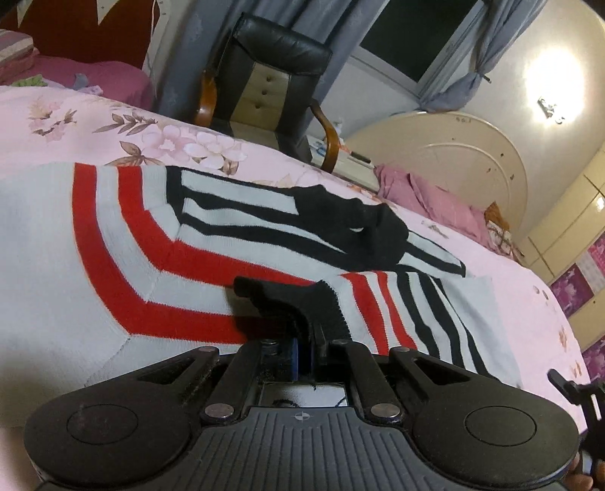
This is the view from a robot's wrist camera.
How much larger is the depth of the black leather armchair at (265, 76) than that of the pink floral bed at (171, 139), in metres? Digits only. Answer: 0.732
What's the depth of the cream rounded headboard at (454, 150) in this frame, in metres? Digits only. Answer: 1.514
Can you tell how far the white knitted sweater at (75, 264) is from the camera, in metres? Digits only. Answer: 0.123
